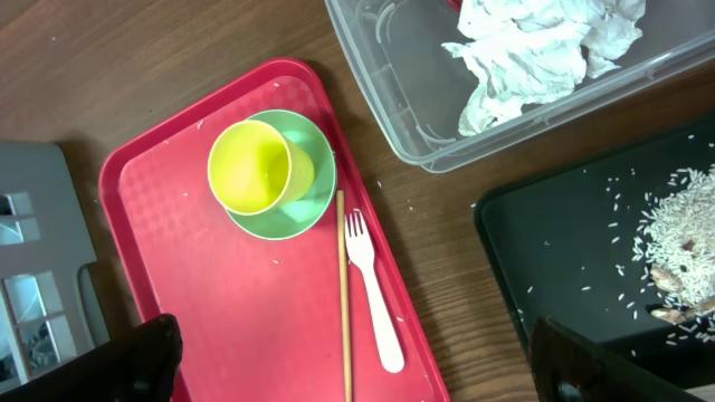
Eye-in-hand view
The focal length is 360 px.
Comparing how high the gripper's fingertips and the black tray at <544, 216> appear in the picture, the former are lower.
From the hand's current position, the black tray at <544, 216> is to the right.
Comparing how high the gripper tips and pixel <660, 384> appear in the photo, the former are higher.
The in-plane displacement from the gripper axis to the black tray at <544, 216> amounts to 168 millimetres to the right and 75 millimetres down.
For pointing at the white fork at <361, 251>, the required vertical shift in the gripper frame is down.
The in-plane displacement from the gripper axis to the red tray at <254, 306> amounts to 110 millimetres to the left and 196 millimetres down.
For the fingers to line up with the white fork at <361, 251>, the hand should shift 6 millimetres to the right.
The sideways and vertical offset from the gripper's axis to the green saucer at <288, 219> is 63 millimetres to the left and 87 millimetres down.
